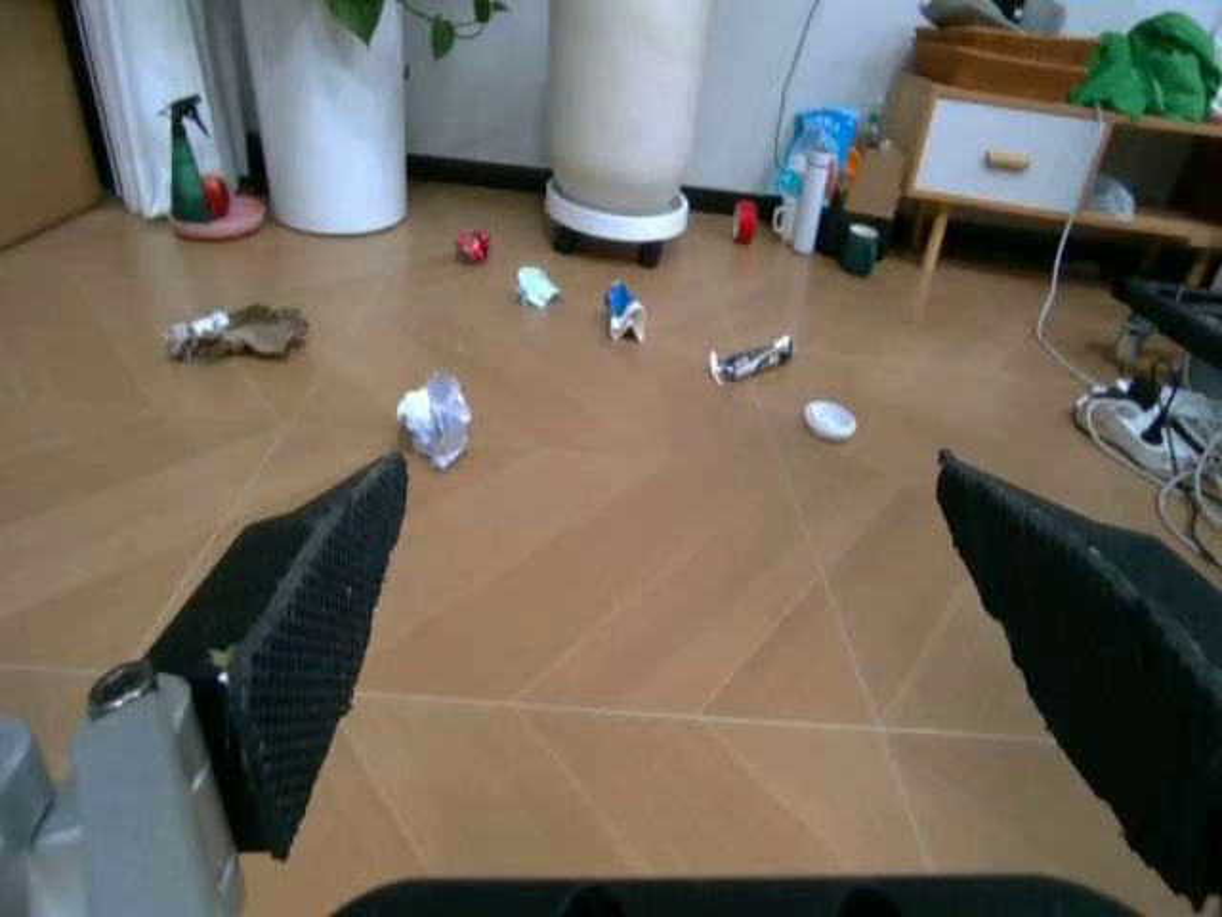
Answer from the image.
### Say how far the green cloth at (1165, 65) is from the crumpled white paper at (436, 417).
203.1 cm

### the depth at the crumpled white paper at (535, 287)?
135.1 cm

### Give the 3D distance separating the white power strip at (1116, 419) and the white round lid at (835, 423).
56.8 cm

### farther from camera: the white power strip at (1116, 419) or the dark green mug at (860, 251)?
the dark green mug

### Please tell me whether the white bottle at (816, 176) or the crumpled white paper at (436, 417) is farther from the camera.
the white bottle

